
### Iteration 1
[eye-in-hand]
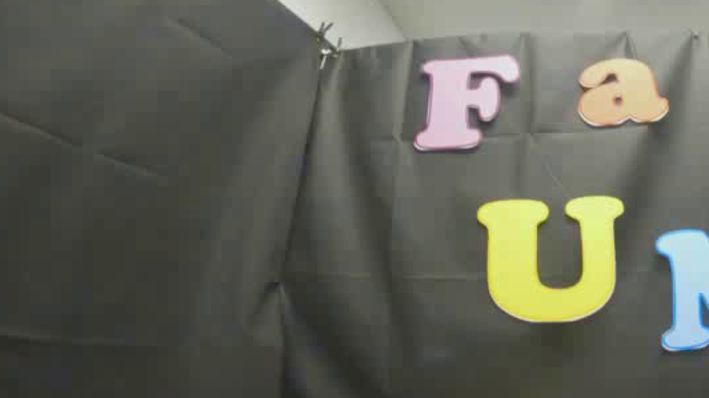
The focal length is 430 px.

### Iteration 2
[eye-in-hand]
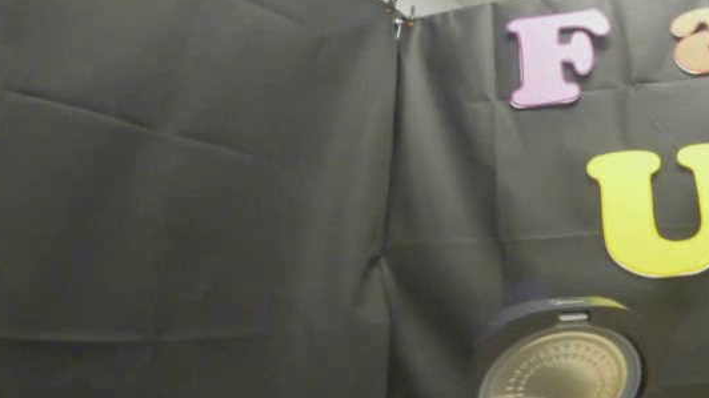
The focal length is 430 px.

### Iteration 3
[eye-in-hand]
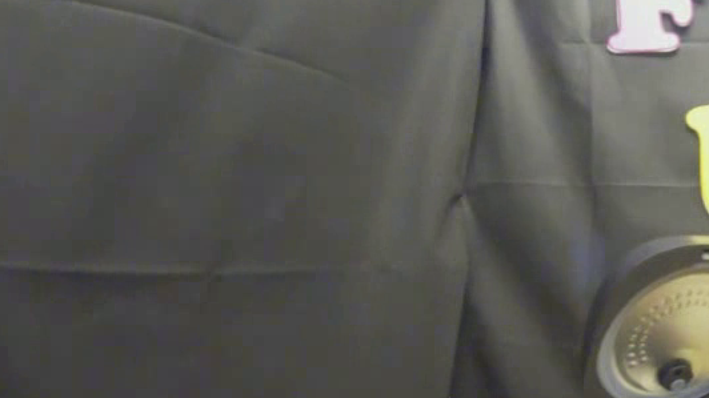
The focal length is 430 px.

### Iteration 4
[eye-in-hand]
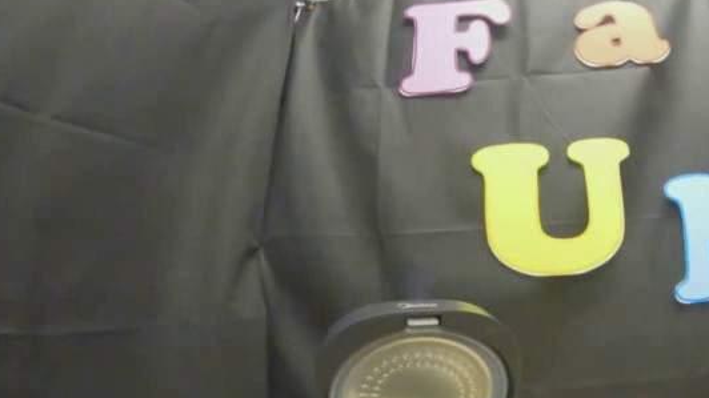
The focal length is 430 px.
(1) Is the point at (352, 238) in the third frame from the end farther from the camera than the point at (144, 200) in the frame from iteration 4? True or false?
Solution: True
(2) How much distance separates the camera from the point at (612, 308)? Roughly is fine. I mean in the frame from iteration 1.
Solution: 790 millimeters
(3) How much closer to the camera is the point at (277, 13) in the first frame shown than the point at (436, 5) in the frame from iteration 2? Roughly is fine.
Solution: 1584 millimeters
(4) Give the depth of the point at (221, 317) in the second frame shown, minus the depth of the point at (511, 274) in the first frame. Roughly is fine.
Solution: -133 millimeters
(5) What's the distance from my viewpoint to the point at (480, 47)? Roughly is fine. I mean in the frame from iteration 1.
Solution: 1289 millimeters
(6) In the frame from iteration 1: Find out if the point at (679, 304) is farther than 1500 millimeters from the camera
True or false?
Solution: False
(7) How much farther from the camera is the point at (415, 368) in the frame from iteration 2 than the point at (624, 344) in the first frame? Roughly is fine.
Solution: 260 millimeters
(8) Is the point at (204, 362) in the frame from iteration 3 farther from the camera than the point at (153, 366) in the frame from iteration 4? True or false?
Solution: False
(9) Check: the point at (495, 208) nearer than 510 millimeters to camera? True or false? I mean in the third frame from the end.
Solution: False
